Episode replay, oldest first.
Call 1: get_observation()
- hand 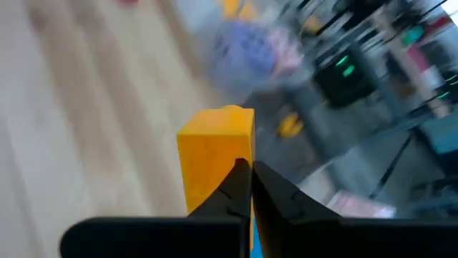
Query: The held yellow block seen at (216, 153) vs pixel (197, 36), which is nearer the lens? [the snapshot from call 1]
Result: Between pixel (197, 36) and the held yellow block seen at (216, 153), the nearer to the camera turns out to be the held yellow block seen at (216, 153).
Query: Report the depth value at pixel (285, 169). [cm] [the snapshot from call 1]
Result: From where the picture was taken, pixel (285, 169) is about 40.6 centimeters away.
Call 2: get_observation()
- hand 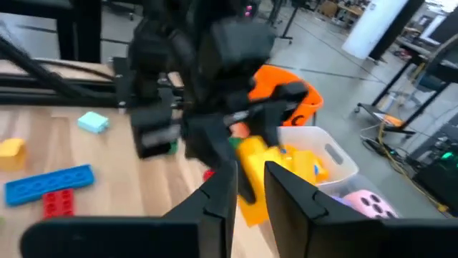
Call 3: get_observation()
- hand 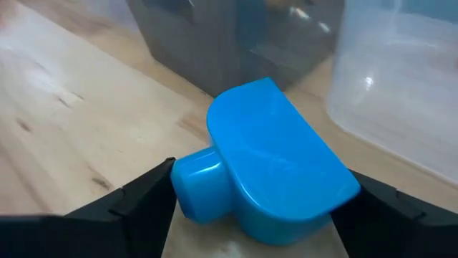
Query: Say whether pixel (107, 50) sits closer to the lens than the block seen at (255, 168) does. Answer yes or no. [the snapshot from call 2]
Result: No.
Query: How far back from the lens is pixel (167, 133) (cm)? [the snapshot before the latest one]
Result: Pixel (167, 133) appears at a camera distance of 19.5 centimeters.
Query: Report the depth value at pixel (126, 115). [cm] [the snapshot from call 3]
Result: Looking through the camera, pixel (126, 115) is about 15.2 centimeters away.
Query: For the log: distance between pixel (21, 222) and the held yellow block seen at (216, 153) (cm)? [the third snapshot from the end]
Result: The distance of pixel (21, 222) from the held yellow block seen at (216, 153) is about 18.5 centimeters.
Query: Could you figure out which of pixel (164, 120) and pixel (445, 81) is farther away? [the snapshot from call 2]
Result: Between pixel (164, 120) and pixel (445, 81), the one lying at greater depth is pixel (445, 81).
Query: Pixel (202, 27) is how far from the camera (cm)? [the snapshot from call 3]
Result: The estimated depth of pixel (202, 27) from the camera is 11.9 centimeters.
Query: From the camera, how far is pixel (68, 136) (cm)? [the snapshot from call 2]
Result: The z-distance from the camera to pixel (68, 136) is 40.0 centimeters.
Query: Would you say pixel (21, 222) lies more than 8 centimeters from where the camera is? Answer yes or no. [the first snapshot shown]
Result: Yes.
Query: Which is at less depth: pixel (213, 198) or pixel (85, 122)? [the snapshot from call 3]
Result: Looking at pixel (213, 198) and pixel (85, 122), what sits nearer the lens is pixel (213, 198).
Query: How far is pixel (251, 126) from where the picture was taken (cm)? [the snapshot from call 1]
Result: The distance between the camera and pixel (251, 126) comes out to 11.2 centimeters.
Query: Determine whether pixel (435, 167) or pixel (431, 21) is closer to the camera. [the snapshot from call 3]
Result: Between pixel (435, 167) and pixel (431, 21), the one more in the foreground is pixel (435, 167).
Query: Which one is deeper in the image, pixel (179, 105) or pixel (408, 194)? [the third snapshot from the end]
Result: Given pixel (408, 194) and pixel (179, 105), the farther one from the lens is pixel (408, 194).
